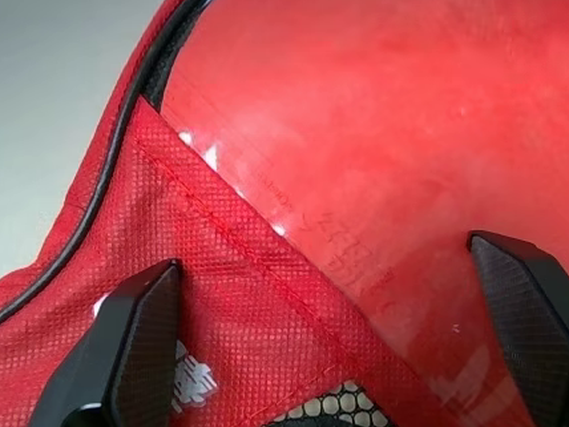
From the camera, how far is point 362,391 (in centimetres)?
12.8

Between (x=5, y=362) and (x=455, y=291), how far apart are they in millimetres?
113

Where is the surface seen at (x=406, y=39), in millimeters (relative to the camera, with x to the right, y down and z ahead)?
(35, -50, 149)

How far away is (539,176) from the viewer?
0.140 m

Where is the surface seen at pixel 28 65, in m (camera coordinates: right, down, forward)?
(-0.066, -0.038, 0.143)

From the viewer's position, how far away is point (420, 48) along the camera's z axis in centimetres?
14.9

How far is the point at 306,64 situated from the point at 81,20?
6.0cm

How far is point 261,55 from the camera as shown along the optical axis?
14.3cm

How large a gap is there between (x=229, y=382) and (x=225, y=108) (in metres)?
0.071

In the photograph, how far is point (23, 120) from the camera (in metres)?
0.141

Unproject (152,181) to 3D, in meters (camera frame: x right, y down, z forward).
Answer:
(-0.034, -0.008, 0.140)

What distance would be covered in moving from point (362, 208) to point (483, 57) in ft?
0.186

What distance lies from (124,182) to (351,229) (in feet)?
0.197

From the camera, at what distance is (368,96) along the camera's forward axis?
146 mm

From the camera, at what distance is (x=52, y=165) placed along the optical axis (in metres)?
0.140

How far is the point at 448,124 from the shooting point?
0.143 meters

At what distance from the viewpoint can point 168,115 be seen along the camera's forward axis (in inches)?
5.58

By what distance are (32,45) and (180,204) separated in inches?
2.23
